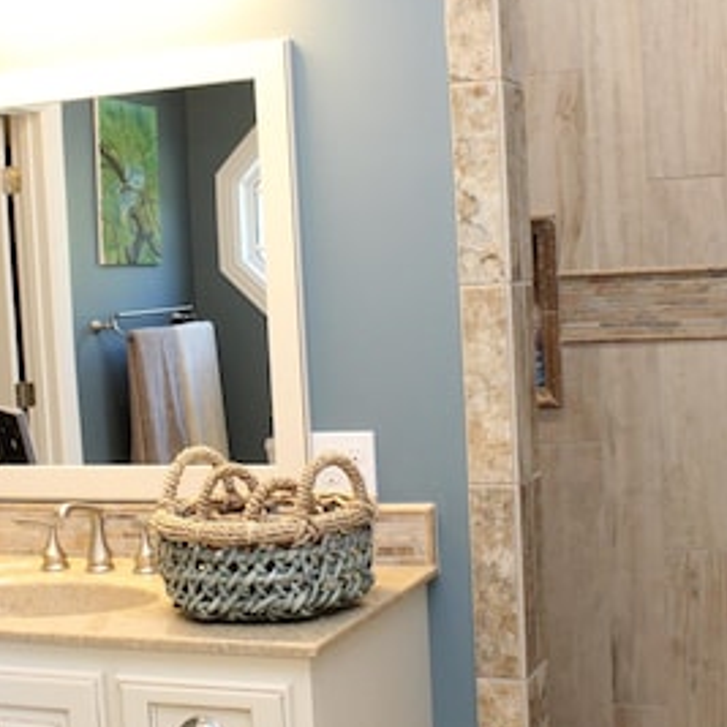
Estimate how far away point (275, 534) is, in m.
2.254
